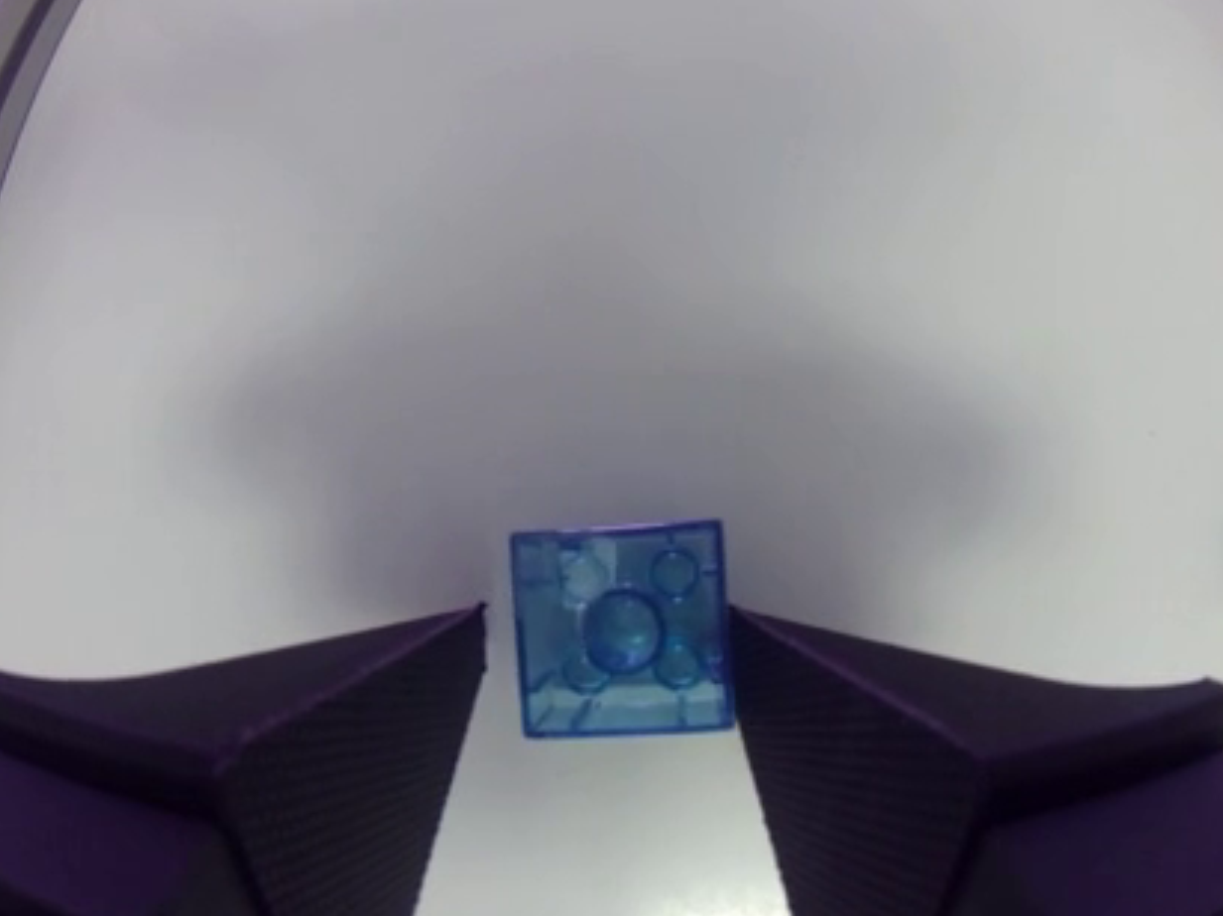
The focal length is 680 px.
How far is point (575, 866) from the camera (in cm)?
11.1
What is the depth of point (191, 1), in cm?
16.6
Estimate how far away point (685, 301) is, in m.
0.13
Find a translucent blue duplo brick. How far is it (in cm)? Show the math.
Location: (617, 584)
Edges: (615, 526), (628, 734)
Apparent size = √((628 − 615)² + (734 − 526)²) = 208 px
True size ≈ 3.4 cm
Depth = focal length × true size ÷ apparent size = 680 × 3.4 ÷ 208 = 11.1 cm
